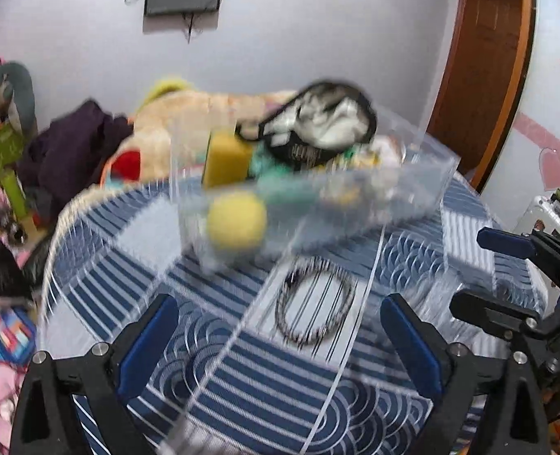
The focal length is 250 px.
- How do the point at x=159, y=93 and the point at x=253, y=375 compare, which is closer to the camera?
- The point at x=253, y=375
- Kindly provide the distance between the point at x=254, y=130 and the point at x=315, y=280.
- 13.6 cm
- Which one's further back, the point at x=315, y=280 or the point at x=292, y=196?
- The point at x=315, y=280
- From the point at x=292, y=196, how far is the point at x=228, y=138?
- 8.2 cm
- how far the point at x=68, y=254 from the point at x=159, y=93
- 133.1 cm
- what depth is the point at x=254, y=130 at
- 20.8 cm
